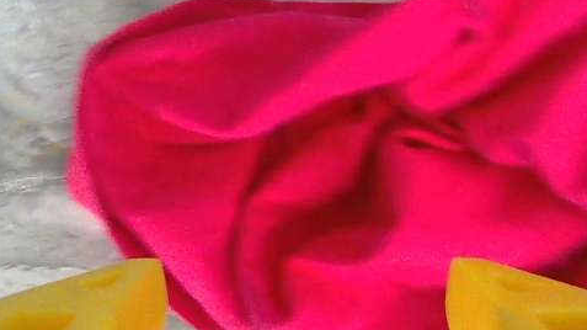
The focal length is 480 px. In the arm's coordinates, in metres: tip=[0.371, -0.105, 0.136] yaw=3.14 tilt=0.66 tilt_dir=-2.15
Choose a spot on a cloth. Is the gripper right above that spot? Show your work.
Cloth: pixel (305, 155)
Going straight down, the gripper lands at: (208, 222)
Error right in the image: about 0.036 m
Error up in the image: about 0.024 m
Image right, in the arm's axes = (cos(yaw), sin(yaw)) = (cos(3.14), sin(3.14)) = (-1.000, 0.002)
Image up, in the arm's axes = (-sin(yaw), cos(yaw)) = (-0.002, -1.000)
Move = error right * image right + error up * image up = 0.036 * (-1.000, 0.002) + 0.024 * (-0.002, -1.000) = (-0.036, -0.024) m
Goal = tip + move = (0.371, -0.105) + (-0.036, -0.024) = (0.335, -0.129) m
Distance to move = sqrt((-0.036)^2 + (-0.024)^2) = 0.043 m
Lined up (within 0.02 m)? 0.043 >= 0.02, so no
